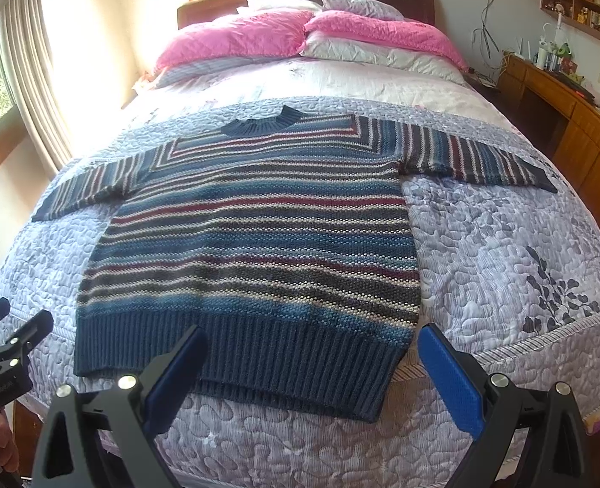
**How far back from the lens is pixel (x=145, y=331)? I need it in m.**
Somewhere near 0.260 m.

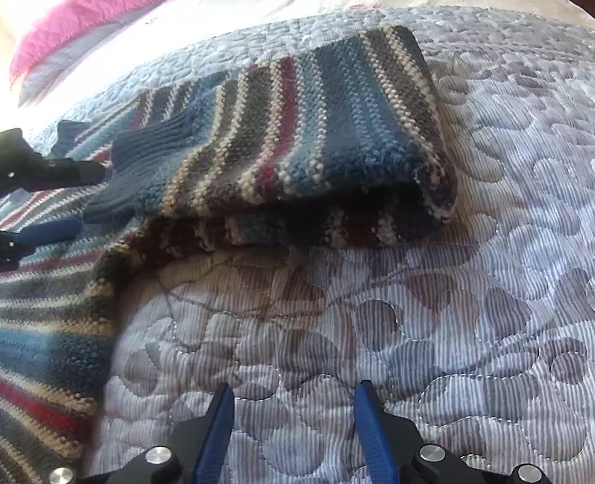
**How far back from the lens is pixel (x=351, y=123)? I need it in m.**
Somewhere near 0.152 m.

